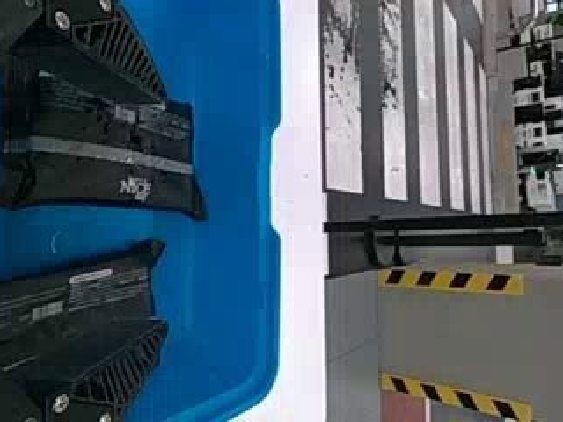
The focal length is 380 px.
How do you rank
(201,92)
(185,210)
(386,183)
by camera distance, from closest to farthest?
1. (185,210)
2. (201,92)
3. (386,183)

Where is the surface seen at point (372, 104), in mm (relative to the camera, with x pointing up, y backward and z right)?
(677, -2388, 577)

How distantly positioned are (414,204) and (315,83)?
2.613 m

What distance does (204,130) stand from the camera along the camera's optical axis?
0.307 metres

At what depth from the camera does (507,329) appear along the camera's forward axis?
1853 mm

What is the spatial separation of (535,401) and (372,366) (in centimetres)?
82.8

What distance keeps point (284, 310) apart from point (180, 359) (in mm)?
148

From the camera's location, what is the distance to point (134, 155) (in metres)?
0.241

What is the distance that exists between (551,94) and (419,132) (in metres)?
5.575

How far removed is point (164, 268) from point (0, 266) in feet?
0.333

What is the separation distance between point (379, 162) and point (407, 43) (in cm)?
122.2

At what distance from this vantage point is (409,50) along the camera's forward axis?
300.9 centimetres

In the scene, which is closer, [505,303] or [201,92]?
[201,92]

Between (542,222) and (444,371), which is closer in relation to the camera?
(542,222)

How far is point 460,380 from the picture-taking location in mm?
1991

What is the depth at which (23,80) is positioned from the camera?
20.2 centimetres

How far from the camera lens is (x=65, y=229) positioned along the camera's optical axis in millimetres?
236

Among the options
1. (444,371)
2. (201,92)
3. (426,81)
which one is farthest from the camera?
(426,81)

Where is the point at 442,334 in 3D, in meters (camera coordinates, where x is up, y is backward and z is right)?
(-0.689, -2.059, 0.893)

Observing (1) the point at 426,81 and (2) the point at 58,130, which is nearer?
(2) the point at 58,130

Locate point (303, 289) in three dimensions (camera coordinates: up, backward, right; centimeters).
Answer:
(-8.9, -43.5, 2.6)

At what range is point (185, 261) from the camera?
30.1cm

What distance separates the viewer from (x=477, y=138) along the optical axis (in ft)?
16.139
